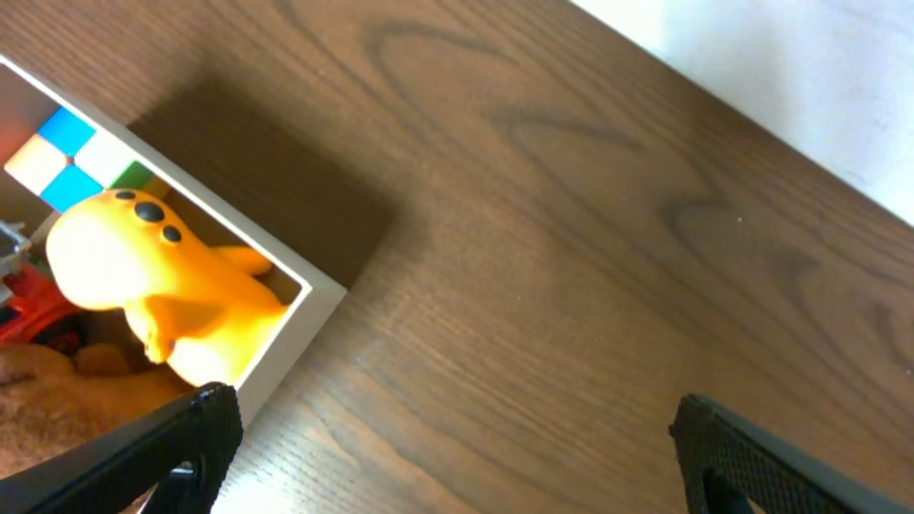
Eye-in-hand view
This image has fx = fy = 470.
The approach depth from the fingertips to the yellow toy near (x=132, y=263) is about 13.1 centimetres.
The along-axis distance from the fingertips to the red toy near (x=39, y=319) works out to 14.0 centimetres.
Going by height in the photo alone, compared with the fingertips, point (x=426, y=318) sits higher.
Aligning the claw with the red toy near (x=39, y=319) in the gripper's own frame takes 22.7 centimetres left and 6.5 centimetres down.
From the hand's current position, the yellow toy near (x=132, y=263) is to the left.
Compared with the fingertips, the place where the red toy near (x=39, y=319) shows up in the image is higher.
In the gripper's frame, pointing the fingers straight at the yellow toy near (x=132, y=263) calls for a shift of 15.8 centimetres left and 2.6 centimetres down.
